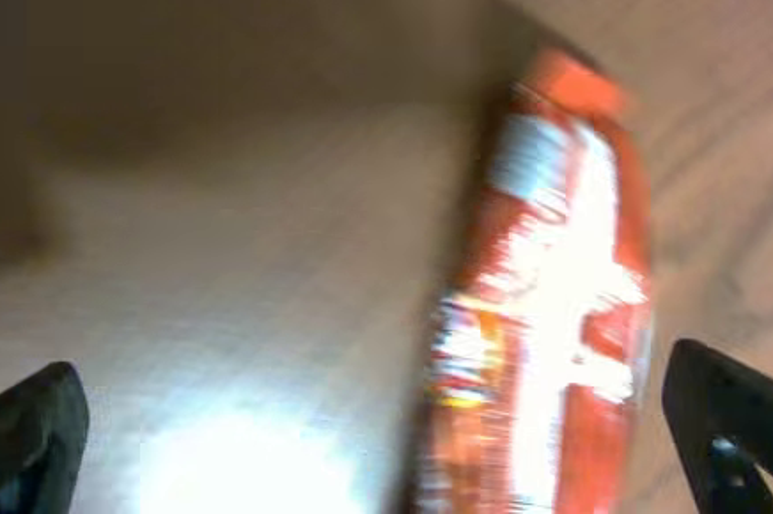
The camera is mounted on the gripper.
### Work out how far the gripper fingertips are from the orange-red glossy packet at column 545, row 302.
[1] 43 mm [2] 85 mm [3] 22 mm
2

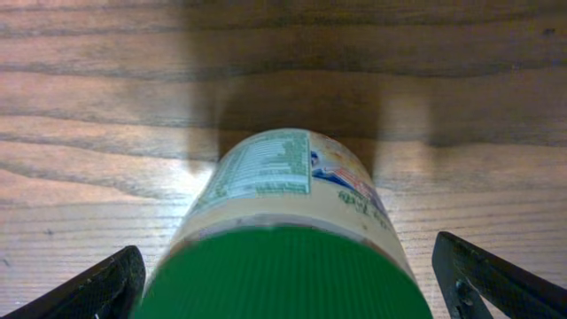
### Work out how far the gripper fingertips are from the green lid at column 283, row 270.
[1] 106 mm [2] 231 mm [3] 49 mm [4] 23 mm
3

